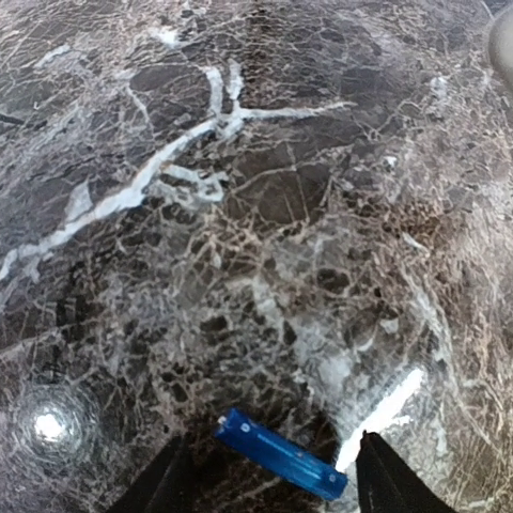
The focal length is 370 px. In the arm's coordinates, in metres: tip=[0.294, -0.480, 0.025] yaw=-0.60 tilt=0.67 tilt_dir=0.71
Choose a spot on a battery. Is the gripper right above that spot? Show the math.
Battery: pixel (280, 456)
Going straight down, the gripper lands at: (275, 451)
Gap right in the image: about 0.001 m
Gap up in the image: about -0.002 m
Image right, in the arm's axes = (cos(yaw), sin(yaw)) = (cos(-0.60), sin(-0.60)) = (0.825, -0.565)
Image up, in the arm's axes = (-sin(yaw), cos(yaw)) = (0.565, 0.825)
Move = gap right * image right + gap up * image up = 0.001 * (0.825, -0.565) + (-0.002) * (0.565, 0.825) = (0.000, -0.002) m
Goal = tip + move = (0.294, -0.480) + (0.000, -0.002) = (0.294, -0.482) m
Distance to move = sqrt(0.000^2 + (-0.002)^2) = 0.002 m
Lined up (within 0.02 m)? 0.002 < 0.02, so yes
